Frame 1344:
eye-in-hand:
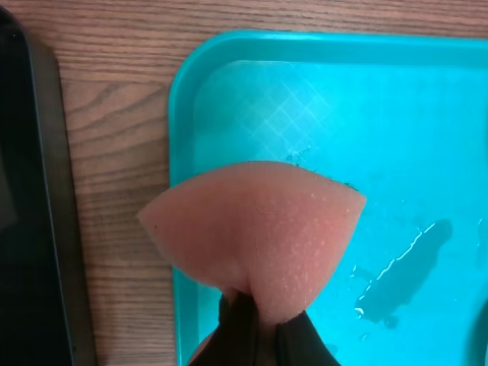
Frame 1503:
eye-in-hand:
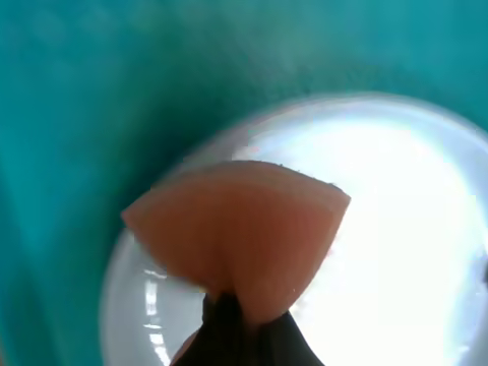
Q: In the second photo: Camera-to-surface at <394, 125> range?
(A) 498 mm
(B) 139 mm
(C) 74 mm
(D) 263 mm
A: B
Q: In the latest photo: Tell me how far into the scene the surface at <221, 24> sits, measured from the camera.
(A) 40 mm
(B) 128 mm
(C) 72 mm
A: B
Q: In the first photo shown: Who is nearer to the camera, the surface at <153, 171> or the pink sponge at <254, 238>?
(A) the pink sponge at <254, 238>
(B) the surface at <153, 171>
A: A
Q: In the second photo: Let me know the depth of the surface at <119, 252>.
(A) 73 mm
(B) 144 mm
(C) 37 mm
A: B
